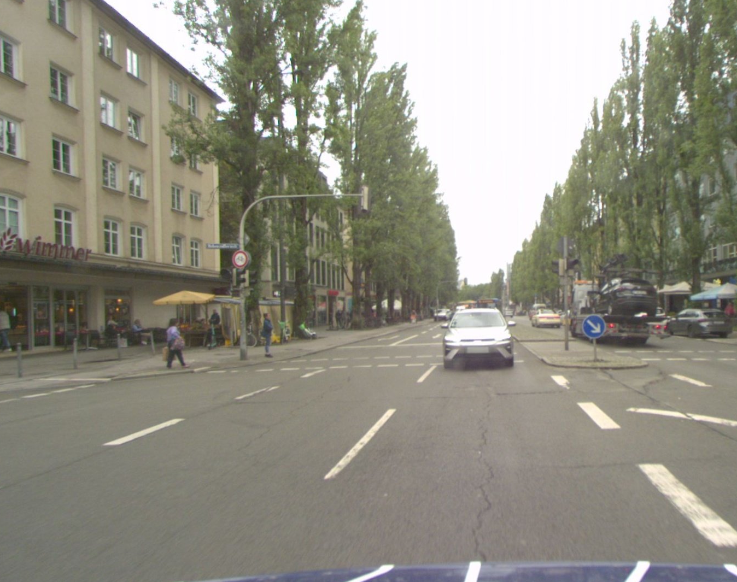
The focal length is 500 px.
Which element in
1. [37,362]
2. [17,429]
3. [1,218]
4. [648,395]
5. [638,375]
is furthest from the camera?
[1,218]

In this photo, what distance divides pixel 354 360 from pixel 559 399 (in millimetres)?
9932

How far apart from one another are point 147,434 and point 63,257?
55.1 ft

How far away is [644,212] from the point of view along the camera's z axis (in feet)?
128

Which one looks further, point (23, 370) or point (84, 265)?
point (84, 265)

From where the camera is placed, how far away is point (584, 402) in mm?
7605

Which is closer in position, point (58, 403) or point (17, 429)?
point (17, 429)

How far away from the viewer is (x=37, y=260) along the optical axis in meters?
22.9

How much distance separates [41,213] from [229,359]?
32.7ft

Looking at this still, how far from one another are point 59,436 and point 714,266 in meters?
44.1

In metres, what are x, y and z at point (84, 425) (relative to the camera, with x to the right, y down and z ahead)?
(-4.26, 2.16, 8.97)

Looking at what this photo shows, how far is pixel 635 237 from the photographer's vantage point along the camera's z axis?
45493mm

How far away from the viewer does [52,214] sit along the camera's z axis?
23754 millimetres

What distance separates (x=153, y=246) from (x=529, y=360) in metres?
22.6

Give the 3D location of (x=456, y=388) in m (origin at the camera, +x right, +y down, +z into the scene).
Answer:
(1.89, 2.00, 9.91)

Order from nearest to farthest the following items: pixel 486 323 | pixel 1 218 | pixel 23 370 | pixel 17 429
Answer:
pixel 17 429 < pixel 486 323 < pixel 23 370 < pixel 1 218

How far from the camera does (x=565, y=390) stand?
8805mm

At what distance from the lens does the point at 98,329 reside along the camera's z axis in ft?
84.4

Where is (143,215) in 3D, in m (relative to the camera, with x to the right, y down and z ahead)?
(-10.90, -3.80, 29.14)

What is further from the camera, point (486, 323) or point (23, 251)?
point (23, 251)

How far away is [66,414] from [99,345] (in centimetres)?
1674

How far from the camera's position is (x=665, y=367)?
11.3 m

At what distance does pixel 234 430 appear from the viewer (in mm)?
7695
